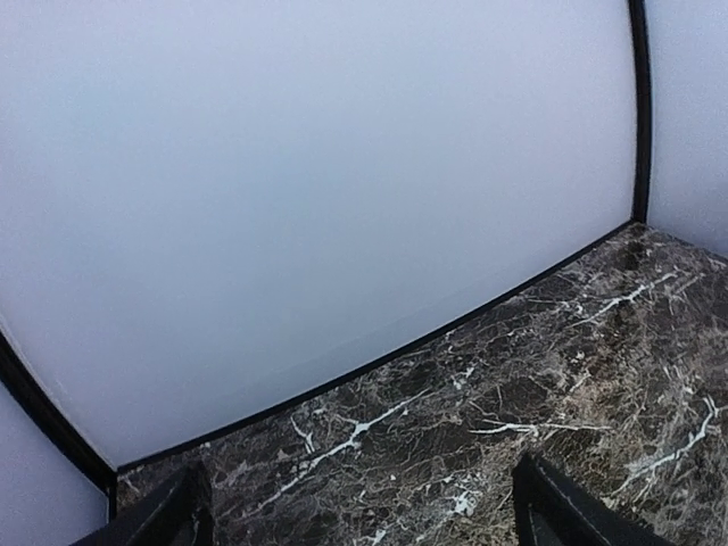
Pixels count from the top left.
the spot at pixel (652, 164) camera depth (meters)	0.701
more remote of the spot at pixel (120, 445) and the spot at pixel (125, 104)	spot at pixel (120, 445)
the spot at pixel (251, 233) depth value (meters)	0.442
the spot at pixel (416, 118) depth value (meters)	0.470
depth reading for the spot at pixel (394, 201) (meters)	0.502
distance from camera to the spot at pixel (65, 488) (meters)	0.367
true distance the spot at pixel (416, 118) to the spot at pixel (125, 104) (meters)	0.347
